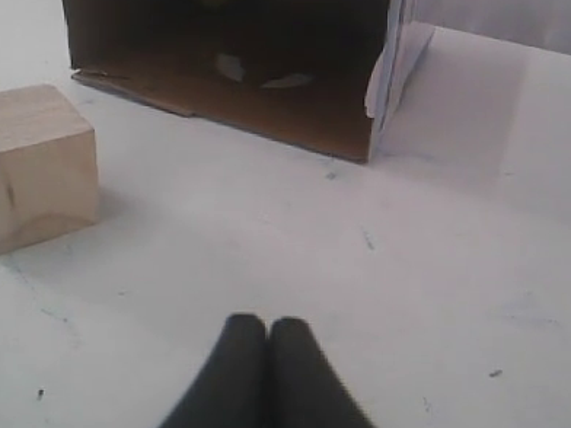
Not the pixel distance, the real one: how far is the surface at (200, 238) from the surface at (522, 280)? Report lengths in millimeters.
181 mm
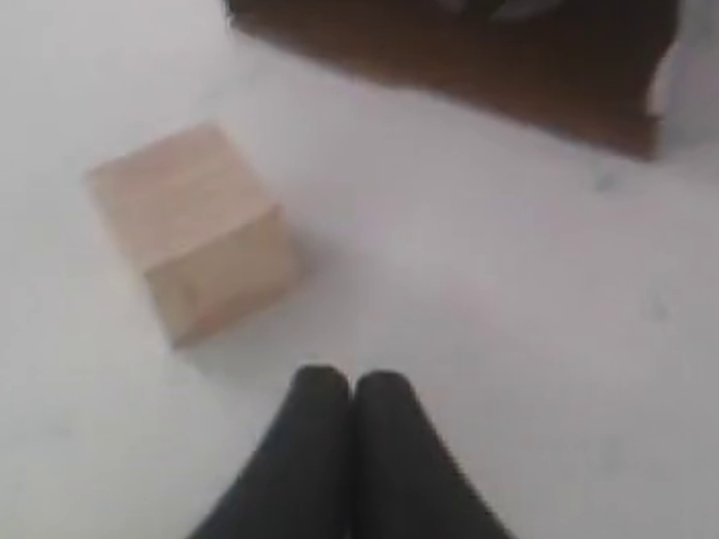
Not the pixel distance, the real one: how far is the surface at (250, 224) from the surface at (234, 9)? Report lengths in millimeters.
193 mm
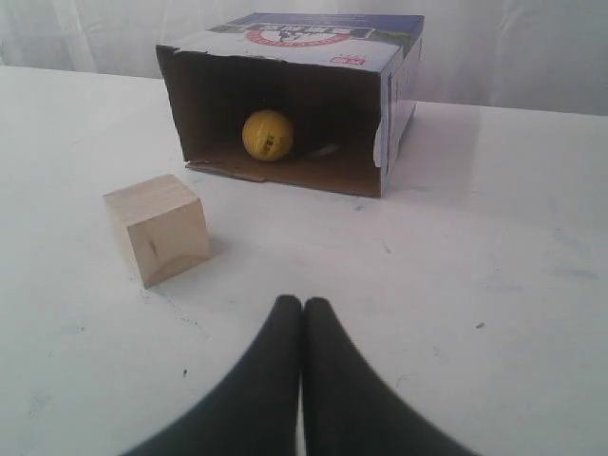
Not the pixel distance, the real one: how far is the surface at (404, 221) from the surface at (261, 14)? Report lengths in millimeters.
365 mm
